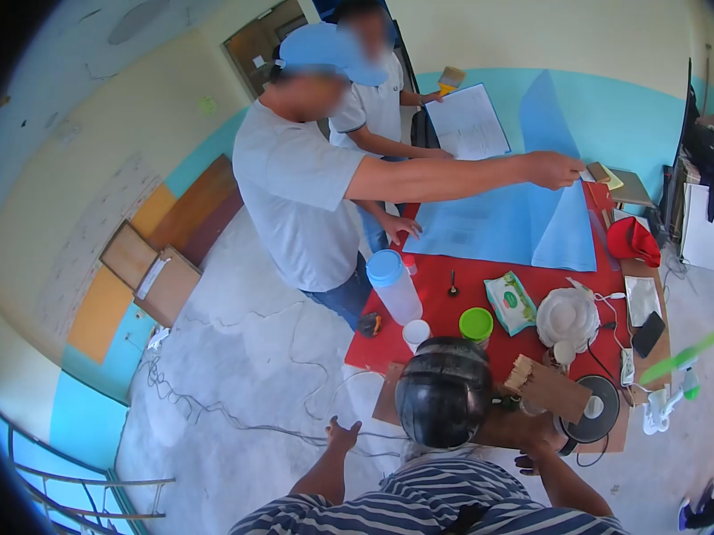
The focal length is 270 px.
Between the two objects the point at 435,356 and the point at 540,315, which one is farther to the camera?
the point at 540,315

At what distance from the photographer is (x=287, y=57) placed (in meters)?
0.460

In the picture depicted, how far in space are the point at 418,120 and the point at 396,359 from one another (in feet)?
4.654

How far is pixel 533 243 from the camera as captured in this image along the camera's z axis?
78.7 centimetres

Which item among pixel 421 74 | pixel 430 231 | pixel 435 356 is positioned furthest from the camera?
pixel 421 74

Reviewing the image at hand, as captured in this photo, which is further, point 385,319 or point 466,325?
point 385,319

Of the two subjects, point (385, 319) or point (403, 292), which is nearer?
point (403, 292)

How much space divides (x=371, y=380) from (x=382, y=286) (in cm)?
97.7

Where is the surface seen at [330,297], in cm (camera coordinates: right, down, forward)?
(-9.7, 10.8, 99.4)

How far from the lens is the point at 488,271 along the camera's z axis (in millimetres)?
828

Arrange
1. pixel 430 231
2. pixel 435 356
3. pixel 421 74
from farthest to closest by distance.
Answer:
pixel 421 74, pixel 430 231, pixel 435 356

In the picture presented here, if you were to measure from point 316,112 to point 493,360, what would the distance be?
0.808 m

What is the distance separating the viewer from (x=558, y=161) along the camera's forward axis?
0.379 metres

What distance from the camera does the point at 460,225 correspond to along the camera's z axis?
3.370ft

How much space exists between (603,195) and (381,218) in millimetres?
1013

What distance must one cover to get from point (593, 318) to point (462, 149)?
2.580ft

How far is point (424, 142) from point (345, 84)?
45.96 inches

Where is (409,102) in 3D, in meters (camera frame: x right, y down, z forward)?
(0.216, -0.735, 1.042)

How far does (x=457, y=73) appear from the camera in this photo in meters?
0.821

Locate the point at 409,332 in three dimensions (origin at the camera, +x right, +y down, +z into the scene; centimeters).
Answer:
(14.7, 18.2, 74.3)

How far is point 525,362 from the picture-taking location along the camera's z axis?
0.454 meters

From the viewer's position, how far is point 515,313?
2.307ft

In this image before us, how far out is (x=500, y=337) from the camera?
27.54 inches
